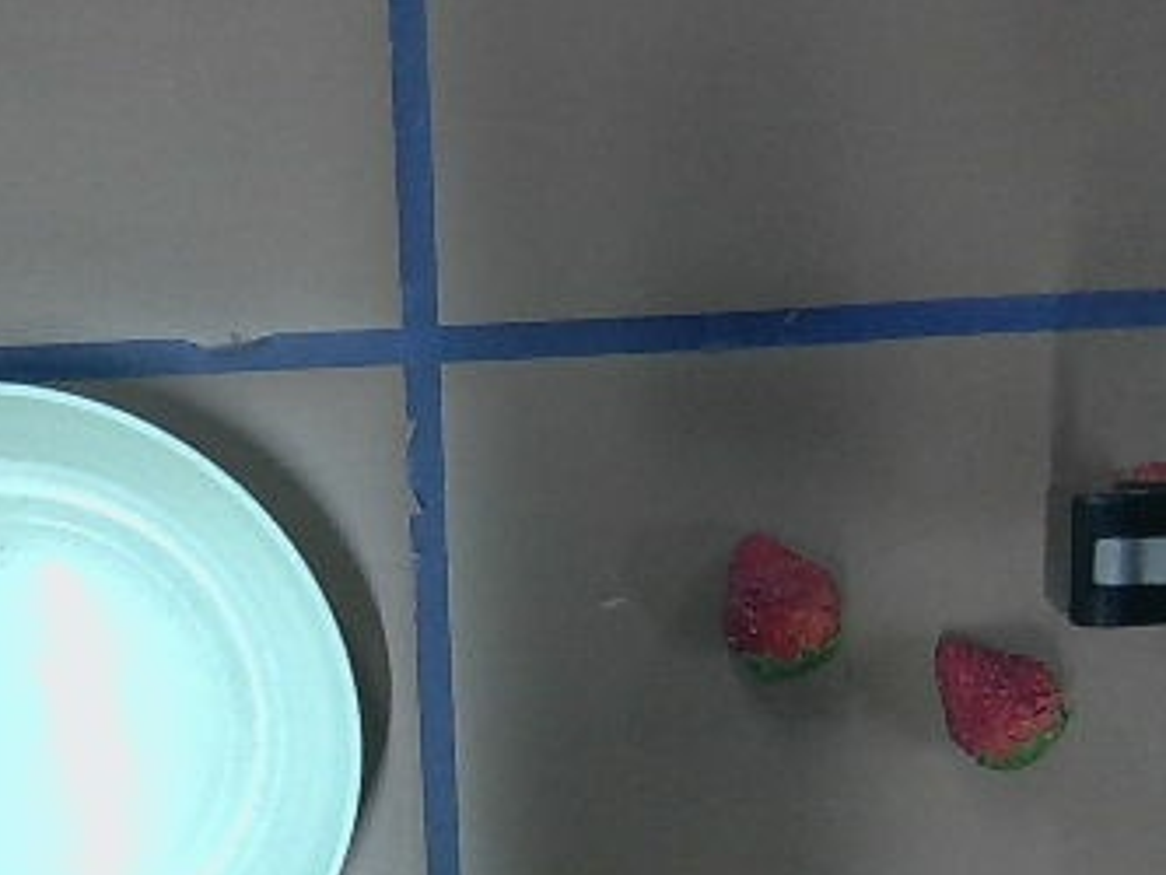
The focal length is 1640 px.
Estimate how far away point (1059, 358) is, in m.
0.443
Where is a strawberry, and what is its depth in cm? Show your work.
Position in the image: (782, 600)
Opposite edges: (780, 544), (780, 677)
Apparent size = 677 - 544 = 133 px
True size ≈ 3.6 cm
Depth = focal length · true size / apparent size = 1640 · 3.6 / 133 = 44.4 cm
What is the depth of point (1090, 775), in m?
0.469
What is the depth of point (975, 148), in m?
0.430
